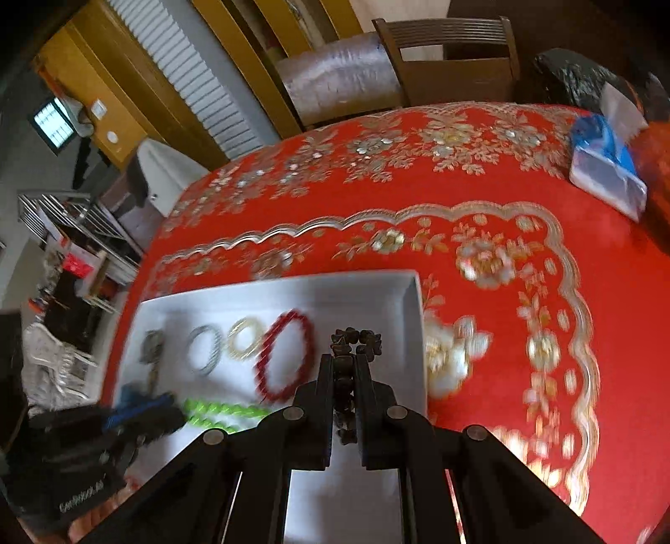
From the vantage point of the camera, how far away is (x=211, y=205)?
391 millimetres

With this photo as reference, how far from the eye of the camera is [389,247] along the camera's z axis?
0.708 ft

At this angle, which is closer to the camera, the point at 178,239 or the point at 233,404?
the point at 233,404

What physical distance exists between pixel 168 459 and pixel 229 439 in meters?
0.223

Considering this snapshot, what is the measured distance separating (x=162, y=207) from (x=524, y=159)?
99.2 cm

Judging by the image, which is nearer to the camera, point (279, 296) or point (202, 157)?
point (279, 296)

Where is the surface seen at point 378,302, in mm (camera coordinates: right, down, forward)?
(30, 4, 189)

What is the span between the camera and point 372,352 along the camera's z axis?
143 mm

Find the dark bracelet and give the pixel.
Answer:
(356, 338)

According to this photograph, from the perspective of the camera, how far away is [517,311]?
0.497ft

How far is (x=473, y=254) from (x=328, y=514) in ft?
0.727

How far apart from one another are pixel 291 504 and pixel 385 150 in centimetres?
37.9

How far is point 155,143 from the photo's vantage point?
557 millimetres

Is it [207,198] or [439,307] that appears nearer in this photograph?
[439,307]

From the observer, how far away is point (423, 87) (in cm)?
49.5

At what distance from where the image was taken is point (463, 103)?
30.1 cm

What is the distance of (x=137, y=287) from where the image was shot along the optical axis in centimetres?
37.8

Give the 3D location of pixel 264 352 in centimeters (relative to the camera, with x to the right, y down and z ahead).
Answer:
(-6.0, 4.5, 20.3)
